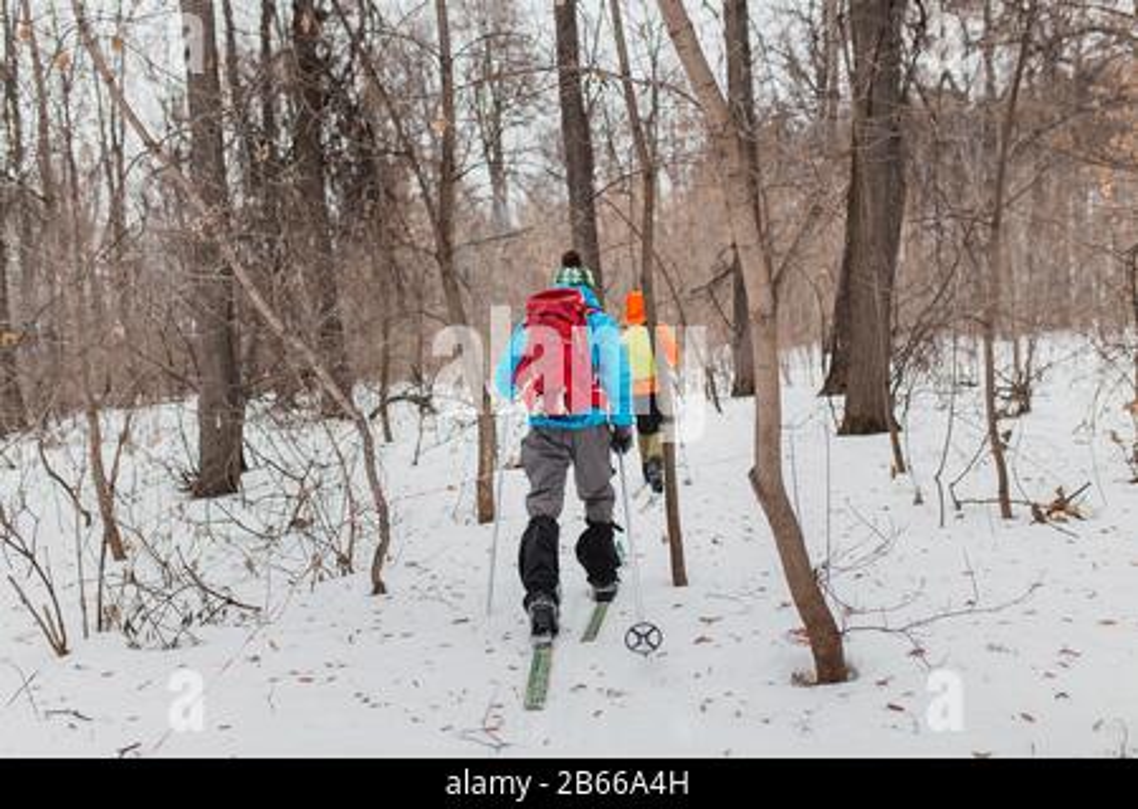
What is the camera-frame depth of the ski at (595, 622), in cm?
416.6
